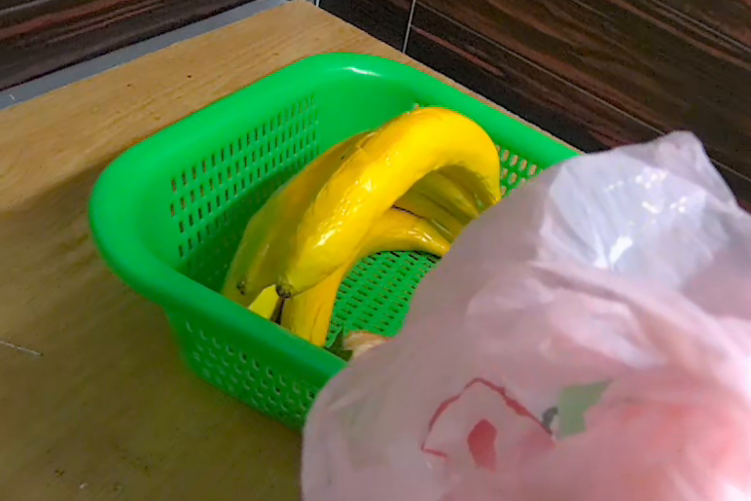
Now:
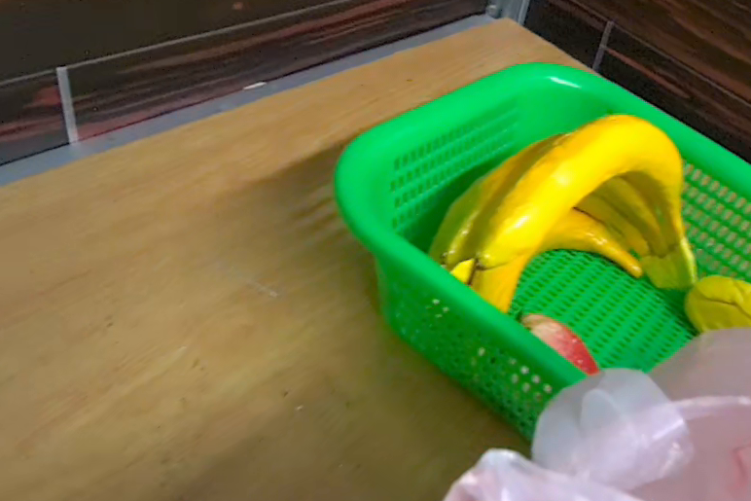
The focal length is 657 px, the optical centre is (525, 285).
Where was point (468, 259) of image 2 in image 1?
[270, 285]
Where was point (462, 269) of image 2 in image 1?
[266, 297]
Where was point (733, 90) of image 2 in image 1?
[545, 66]
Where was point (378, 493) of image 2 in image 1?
out of view
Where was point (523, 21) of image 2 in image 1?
[320, 2]
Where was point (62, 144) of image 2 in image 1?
out of view
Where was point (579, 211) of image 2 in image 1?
[397, 210]
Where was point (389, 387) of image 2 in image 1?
[197, 438]
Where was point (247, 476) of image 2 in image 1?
out of view
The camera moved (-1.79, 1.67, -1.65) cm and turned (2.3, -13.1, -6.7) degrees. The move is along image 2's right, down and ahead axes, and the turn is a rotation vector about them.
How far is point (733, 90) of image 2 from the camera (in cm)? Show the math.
Match in image 1: (545, 66)
Lens distortion: small, but non-square pixels can throw off triangulation
Estimated depth ≈ 69.8 cm
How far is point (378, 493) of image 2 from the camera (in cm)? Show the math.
Match in image 1: out of view, so can't triangulate
Estimated depth ≈ 33.4 cm
